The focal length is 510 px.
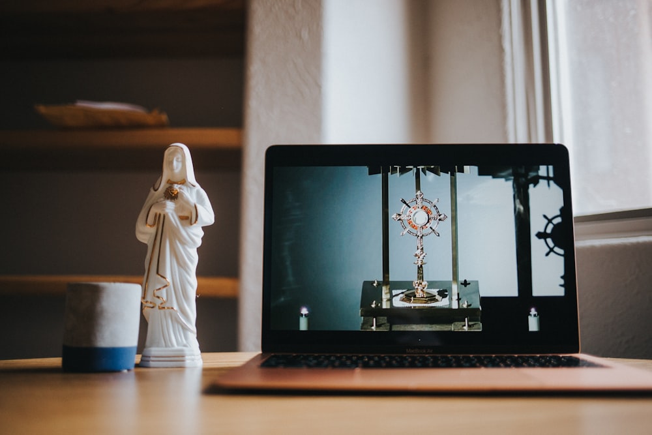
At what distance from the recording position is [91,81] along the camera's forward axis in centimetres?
133

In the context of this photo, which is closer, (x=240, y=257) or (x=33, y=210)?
(x=240, y=257)

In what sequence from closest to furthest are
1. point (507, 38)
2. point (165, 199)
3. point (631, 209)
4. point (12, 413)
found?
point (12, 413)
point (165, 199)
point (631, 209)
point (507, 38)

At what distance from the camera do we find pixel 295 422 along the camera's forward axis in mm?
399

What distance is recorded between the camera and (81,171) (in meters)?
1.30

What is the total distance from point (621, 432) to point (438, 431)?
13cm

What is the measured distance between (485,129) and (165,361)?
2.86 ft

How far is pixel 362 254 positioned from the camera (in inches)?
29.8

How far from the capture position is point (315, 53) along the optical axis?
1136 mm

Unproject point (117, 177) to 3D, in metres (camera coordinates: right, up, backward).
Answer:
(-0.53, 0.10, -1.30)

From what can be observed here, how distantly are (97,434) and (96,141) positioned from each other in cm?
87

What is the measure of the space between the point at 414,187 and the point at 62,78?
41.1 inches

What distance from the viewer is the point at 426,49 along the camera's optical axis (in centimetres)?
132

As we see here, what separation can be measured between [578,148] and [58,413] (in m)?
1.07

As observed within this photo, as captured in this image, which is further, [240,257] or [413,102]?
[413,102]

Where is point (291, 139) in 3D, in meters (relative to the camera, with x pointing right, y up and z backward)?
(-0.07, 0.17, -1.11)

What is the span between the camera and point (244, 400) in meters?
0.48

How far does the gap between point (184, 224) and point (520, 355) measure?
1.70ft

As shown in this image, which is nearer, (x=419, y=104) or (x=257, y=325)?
(x=257, y=325)

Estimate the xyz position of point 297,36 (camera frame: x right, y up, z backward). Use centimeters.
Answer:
(-6, 40, -114)

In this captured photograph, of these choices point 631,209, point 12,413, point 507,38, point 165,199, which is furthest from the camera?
point 507,38

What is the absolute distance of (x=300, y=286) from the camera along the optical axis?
75 cm

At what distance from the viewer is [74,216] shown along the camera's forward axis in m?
1.29
